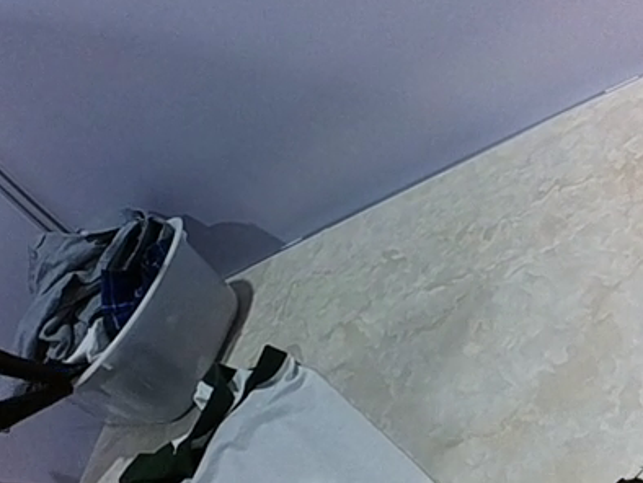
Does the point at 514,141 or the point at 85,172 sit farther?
the point at 85,172

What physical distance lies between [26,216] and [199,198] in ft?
1.295

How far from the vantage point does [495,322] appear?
0.439m

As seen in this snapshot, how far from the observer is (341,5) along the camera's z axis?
570 mm

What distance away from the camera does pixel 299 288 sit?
71.7 cm

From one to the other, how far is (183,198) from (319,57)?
1.116 feet

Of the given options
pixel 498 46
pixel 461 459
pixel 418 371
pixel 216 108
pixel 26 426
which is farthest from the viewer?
pixel 26 426

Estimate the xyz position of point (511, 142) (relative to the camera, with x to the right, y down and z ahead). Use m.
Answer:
(0.213, -0.112, 0.595)

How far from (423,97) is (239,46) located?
22.8 centimetres

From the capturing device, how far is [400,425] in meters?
0.434

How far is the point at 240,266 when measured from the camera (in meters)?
0.932

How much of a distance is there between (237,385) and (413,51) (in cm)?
41.2

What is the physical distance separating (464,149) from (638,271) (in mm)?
329

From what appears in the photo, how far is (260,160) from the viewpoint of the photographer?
0.757 metres

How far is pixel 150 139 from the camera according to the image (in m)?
0.778

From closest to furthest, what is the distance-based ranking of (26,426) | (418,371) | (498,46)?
(418,371) < (498,46) < (26,426)

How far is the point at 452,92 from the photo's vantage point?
23.88 inches

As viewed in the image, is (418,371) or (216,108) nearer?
(418,371)

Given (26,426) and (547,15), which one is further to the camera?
(26,426)

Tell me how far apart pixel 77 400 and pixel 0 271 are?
309mm

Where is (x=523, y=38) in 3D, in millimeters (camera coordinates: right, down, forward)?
(211, -216, 537)

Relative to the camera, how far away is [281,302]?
2.370ft

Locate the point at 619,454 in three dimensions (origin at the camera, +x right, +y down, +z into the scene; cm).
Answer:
(17.8, 13.0, 28.6)
